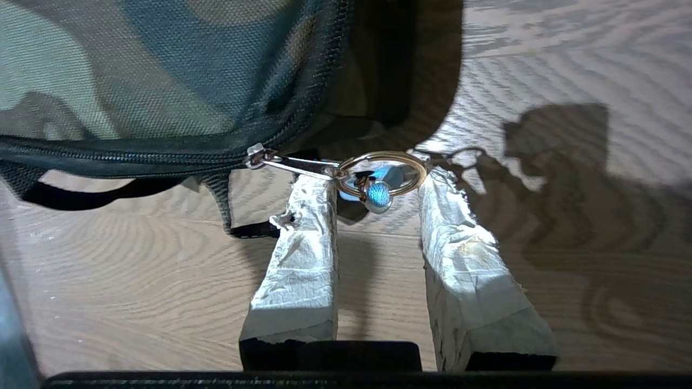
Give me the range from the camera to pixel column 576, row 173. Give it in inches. 9.2
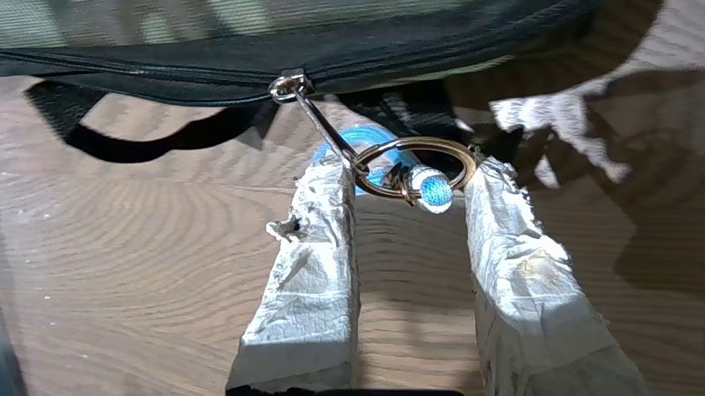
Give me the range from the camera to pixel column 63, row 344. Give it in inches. 18.1
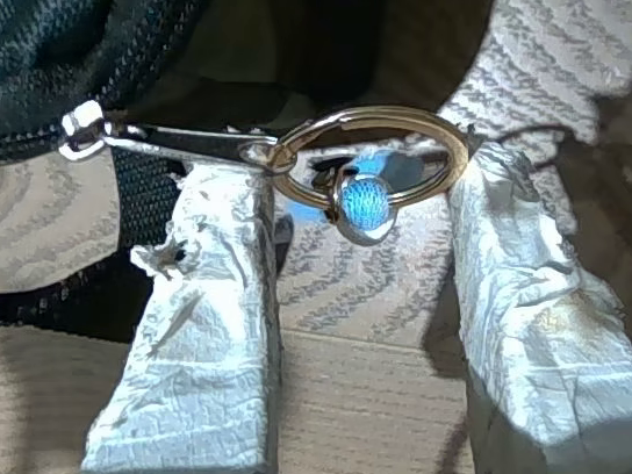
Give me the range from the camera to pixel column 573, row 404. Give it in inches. 3.1
